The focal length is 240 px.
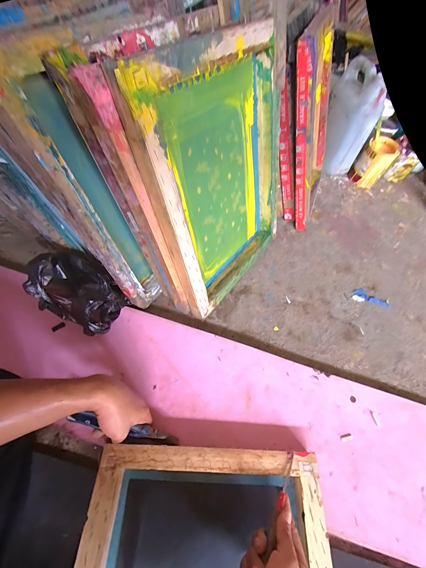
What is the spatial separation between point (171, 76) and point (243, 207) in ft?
1.104

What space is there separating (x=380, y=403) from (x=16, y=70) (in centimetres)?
81.0

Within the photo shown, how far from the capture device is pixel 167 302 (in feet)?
2.002

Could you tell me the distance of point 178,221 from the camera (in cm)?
40.5

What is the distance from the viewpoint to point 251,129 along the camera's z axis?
53.1 cm

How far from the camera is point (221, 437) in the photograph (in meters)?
0.458

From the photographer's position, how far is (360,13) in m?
1.770

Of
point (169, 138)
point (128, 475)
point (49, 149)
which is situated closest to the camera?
point (49, 149)

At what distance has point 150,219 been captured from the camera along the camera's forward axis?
406 mm

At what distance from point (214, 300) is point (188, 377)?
18.7 cm

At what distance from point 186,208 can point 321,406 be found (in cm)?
48.3

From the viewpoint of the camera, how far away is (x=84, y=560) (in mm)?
336

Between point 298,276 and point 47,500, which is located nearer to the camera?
point 47,500

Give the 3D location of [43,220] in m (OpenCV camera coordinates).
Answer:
(-0.317, -0.119, 0.465)

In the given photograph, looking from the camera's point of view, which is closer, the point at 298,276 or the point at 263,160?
the point at 263,160

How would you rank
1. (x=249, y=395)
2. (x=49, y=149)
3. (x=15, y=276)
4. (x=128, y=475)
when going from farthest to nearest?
(x=15, y=276), (x=249, y=395), (x=128, y=475), (x=49, y=149)

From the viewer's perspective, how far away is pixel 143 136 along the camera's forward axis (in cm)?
30.0

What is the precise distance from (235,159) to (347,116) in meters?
0.545

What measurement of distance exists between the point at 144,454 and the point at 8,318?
418 millimetres

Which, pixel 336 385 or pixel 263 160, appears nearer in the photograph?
pixel 336 385

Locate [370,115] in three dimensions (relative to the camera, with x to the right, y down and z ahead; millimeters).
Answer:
(488, -517, 766)

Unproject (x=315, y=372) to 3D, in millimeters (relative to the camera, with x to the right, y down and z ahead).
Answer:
(229, 198, 539)

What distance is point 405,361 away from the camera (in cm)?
58.4
